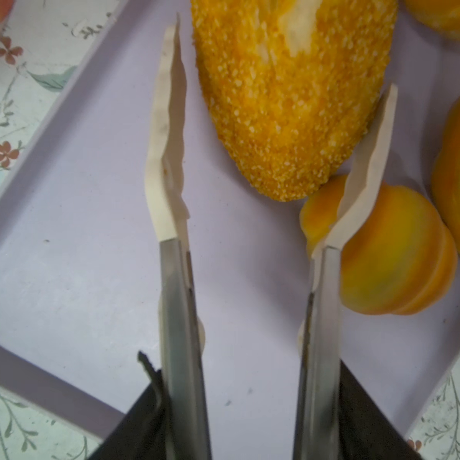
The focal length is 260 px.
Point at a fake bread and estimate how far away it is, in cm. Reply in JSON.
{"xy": [288, 99], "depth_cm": 9.4}
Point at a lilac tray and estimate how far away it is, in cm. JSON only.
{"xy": [69, 259], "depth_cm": 14.2}
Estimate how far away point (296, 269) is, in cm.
16.0
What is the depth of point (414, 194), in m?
0.130
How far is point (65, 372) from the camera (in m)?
0.146
